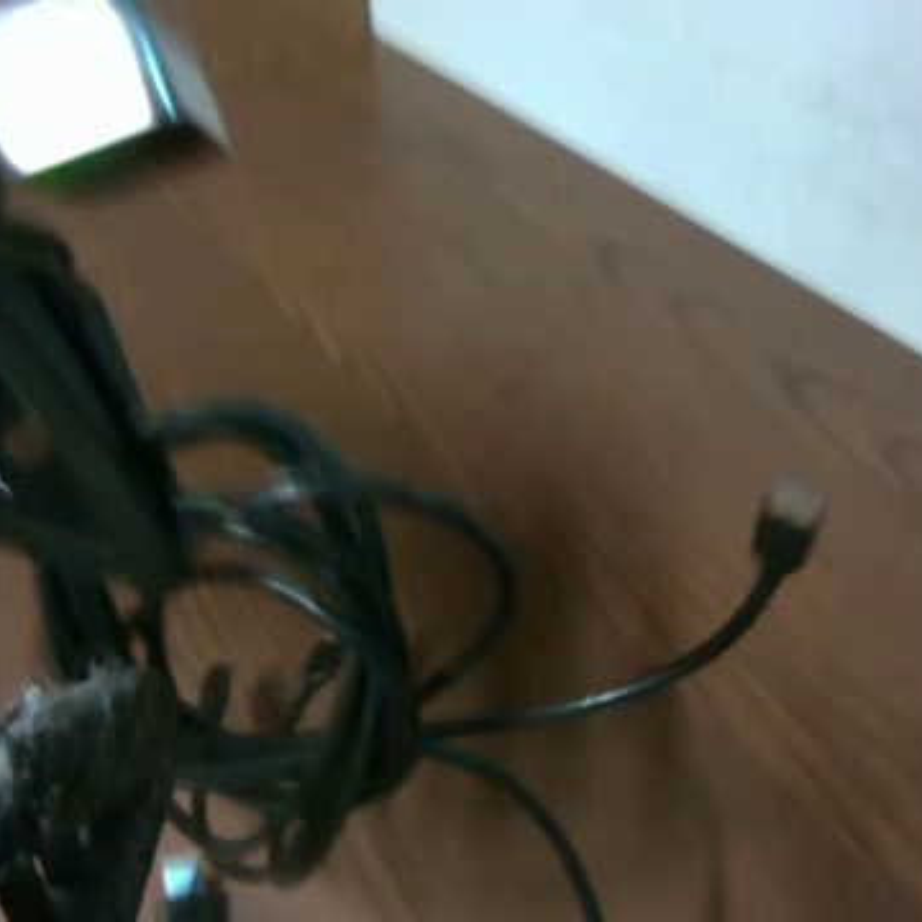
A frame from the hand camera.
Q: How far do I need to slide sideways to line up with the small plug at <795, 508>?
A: 13.2 cm to the right
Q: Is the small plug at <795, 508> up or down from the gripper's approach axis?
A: down
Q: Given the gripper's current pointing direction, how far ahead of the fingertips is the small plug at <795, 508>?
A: 38.8 cm
